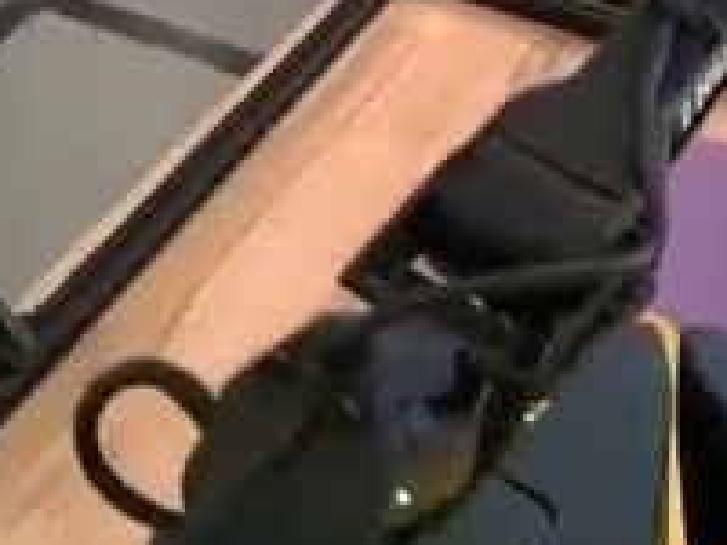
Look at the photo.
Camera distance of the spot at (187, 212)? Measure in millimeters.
Seen from the camera, the spot at (187, 212) lies at a depth of 726mm.
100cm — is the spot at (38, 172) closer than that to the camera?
No.
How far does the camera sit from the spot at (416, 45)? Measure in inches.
The depth of the spot at (416, 45) is 34.6in.
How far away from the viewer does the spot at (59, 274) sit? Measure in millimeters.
In camera coordinates, the spot at (59, 274) has a depth of 677mm.
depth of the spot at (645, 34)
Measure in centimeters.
The spot at (645, 34) lies at roughly 41.9cm from the camera.
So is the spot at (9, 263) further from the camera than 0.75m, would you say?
Yes.
